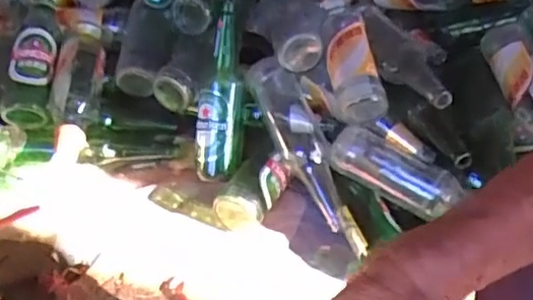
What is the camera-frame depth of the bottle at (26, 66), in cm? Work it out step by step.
Opposite edges: (38, 3), (24, 129)
True span across the view ≈ 18.8 cm
Span in pixels = √((38 − 24)² + (129 − 3)²) = 127 px
Focal length ≈ 620 px
Distance from the camera = focal length × true span / span in pixels = 620 × 18.8 / 127 = 91.8 cm
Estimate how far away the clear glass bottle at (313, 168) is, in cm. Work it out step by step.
Opposite edges: (257, 61), (363, 255)
True span across the view ≈ 31.0 cm
Span in pixels = √((363 − 257)² + (255 − 61)²) = 221 px
Distance from the camera = focal length × true span / span in pixels = 620 × 31.0 / 221 = 87.0 cm
